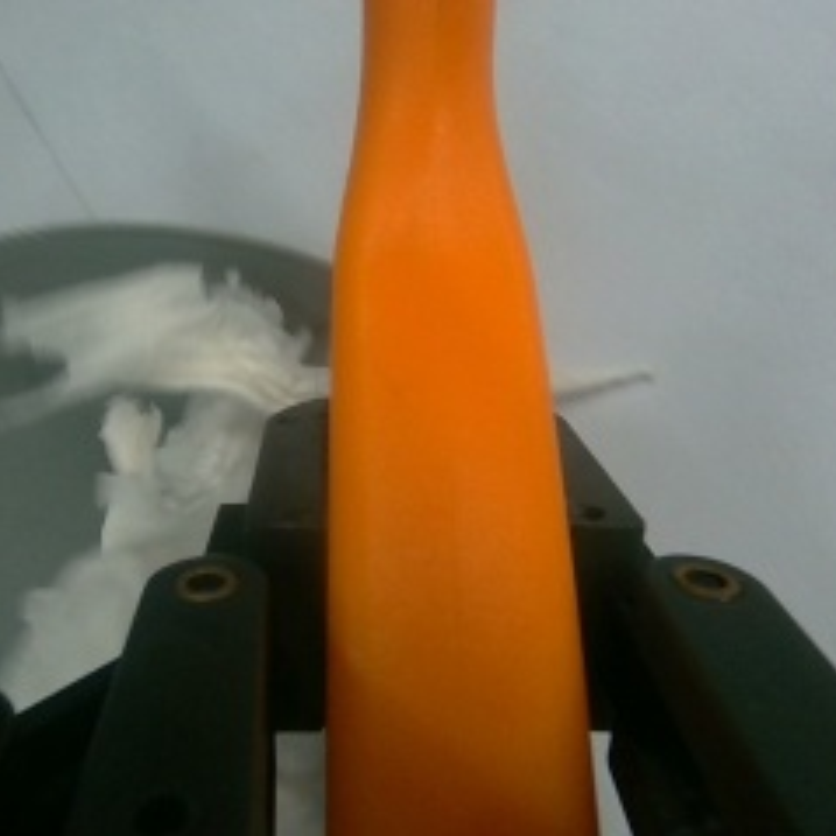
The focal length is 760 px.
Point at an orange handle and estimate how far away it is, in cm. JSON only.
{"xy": [459, 743], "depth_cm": 6.5}
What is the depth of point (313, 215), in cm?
20.2
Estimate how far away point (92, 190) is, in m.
0.224
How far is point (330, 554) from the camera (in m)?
0.077
